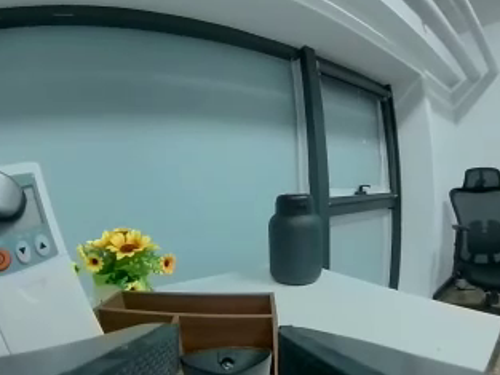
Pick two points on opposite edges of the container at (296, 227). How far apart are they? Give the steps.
Actual size ~ 12.6 cm
Edge pixels: (269, 240), (321, 240)
Size in the image = 321 - 269 = 52 px
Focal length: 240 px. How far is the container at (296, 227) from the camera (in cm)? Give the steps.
Distance = focal length * actual size / size in the image = 240 * 12.6 / 52 = 58.2 cm
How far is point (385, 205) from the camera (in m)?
1.57
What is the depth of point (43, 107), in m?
0.75
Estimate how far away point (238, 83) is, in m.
1.10
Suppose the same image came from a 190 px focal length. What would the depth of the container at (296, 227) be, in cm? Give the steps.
Distance = focal length * actual size / size in the image = 190 * 12.6 / 52 = 46.0 cm
